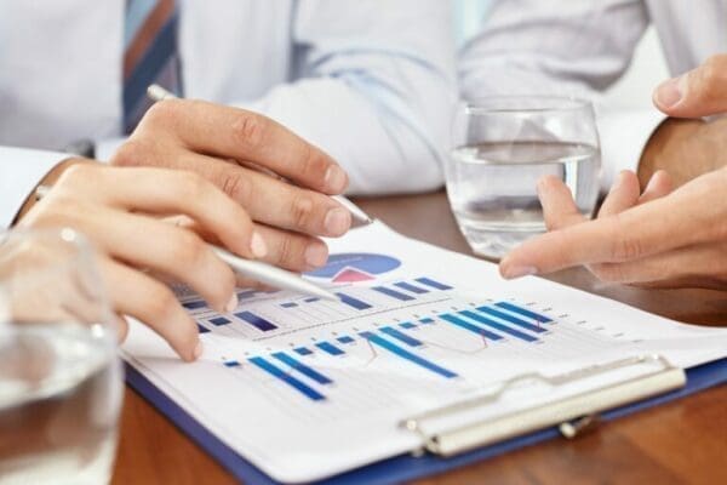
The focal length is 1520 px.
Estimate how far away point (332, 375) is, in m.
0.605
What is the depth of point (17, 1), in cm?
108.7
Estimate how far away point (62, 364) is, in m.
0.503
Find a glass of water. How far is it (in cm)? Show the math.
Location: (517, 165)
Opposite edges: (458, 223), (587, 101)
Apparent size = √((587 − 458)² + (223 − 101)²) = 178 px
Actual size ≈ 9.2 cm
Distance from the camera = focal length × actual size / apparent size = 1520 × 9.2 / 178 = 78.6 cm
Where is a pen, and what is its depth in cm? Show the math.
Location: (253, 268)
Opposite edges: (35, 190), (336, 300)
Apparent size = √((336 − 35)² + (300 − 190)²) = 320 px
Actual size ≈ 13.8 cm
Distance from the camera = focal length × actual size / apparent size = 1520 × 13.8 / 320 = 65.5 cm
